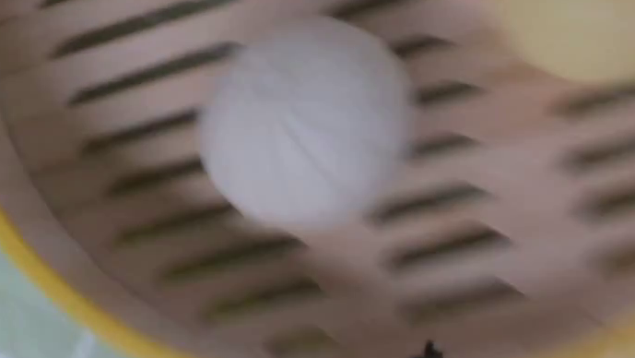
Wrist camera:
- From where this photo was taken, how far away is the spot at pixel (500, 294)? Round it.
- About 9 inches.
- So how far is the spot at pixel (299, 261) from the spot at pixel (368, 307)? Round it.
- About 1 inch.
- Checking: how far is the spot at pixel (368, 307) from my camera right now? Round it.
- About 9 inches.
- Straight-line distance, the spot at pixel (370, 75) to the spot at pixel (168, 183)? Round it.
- About 3 inches.
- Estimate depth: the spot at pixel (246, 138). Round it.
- About 9 inches.
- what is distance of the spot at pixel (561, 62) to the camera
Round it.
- About 9 inches.
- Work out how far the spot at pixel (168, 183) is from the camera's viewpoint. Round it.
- About 10 inches.
